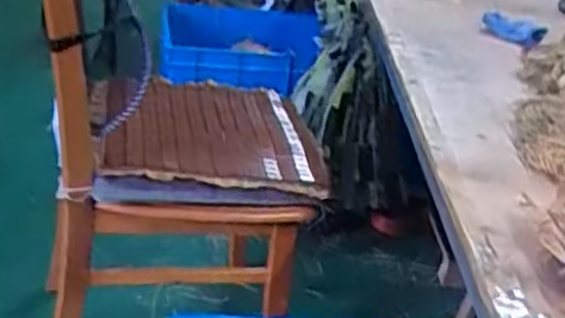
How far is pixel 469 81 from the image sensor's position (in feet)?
4.904

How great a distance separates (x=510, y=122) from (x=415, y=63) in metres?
0.302

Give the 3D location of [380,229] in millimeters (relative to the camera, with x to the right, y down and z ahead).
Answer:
(295, 211, 2270)

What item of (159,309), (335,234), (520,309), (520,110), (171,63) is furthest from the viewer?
(171,63)

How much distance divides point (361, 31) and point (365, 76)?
0.468 feet

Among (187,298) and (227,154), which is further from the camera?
(187,298)

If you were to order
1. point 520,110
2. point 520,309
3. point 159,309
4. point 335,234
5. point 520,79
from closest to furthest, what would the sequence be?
1. point 520,309
2. point 520,110
3. point 520,79
4. point 159,309
5. point 335,234

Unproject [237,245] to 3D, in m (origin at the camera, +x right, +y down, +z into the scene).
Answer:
(-0.117, 0.227, 1.989)

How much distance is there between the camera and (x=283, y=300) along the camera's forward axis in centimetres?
160.0

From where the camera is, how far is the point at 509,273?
78.7cm

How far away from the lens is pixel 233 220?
52.40 inches

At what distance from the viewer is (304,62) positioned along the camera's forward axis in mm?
2715

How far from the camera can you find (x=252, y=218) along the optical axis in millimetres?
1315

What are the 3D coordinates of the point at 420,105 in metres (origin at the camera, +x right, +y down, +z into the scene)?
(0.246, -0.096, 1.352)

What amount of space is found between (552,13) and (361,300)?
46.00 inches

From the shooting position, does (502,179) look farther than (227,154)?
No

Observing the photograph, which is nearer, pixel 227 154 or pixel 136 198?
pixel 136 198

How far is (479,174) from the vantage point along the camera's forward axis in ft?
3.288

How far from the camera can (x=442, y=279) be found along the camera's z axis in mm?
2117

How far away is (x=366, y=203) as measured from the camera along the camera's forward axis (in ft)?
7.929

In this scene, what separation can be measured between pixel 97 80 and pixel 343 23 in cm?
101.7

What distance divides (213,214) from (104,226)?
0.624 feet

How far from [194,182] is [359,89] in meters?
1.185
